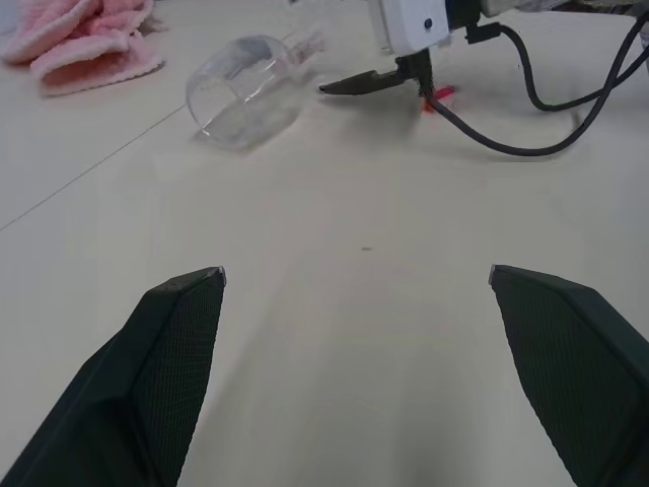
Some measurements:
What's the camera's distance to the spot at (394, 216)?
Roughly 249 mm from the viewpoint.
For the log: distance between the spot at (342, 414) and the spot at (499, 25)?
roughly 277 mm
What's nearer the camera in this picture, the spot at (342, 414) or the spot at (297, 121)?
the spot at (342, 414)
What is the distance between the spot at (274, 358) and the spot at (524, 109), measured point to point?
The distance is about 292 mm.
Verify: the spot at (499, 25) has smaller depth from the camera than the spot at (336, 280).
No.
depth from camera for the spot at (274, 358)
It's roughly 183 mm from the lens.
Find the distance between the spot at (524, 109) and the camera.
The spot at (524, 109) sits about 330 mm away.
